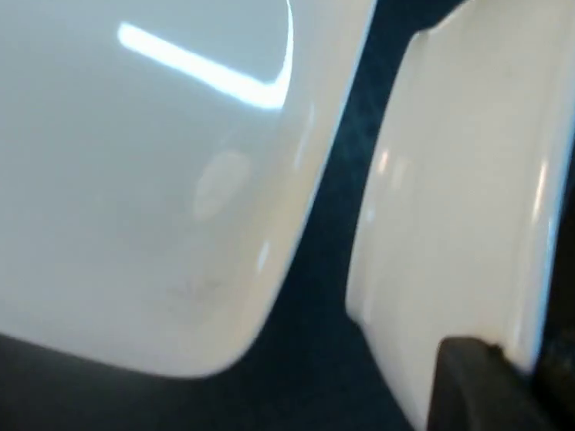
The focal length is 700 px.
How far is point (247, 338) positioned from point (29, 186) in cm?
11.6

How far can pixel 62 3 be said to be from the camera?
278 millimetres

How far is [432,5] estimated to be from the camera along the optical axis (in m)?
0.322

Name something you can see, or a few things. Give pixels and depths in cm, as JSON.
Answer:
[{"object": "plate", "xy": [42, 111], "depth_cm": 28.3}]

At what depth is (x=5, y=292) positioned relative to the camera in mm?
288

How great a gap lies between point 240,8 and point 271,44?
0.020 m

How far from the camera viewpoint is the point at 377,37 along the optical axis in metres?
0.317

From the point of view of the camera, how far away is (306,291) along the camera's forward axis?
322 millimetres

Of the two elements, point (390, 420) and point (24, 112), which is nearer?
point (24, 112)

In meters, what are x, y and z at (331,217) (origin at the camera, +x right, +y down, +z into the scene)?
(0.020, 0.001, 0.321)

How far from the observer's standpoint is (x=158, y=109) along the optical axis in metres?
0.296

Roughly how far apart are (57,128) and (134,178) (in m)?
0.038

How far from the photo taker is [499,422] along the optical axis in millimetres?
89

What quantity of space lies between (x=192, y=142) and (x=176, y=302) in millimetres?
71

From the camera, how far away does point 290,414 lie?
32.6cm

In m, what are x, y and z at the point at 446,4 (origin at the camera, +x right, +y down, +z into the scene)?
(0.072, -0.096, 0.324)
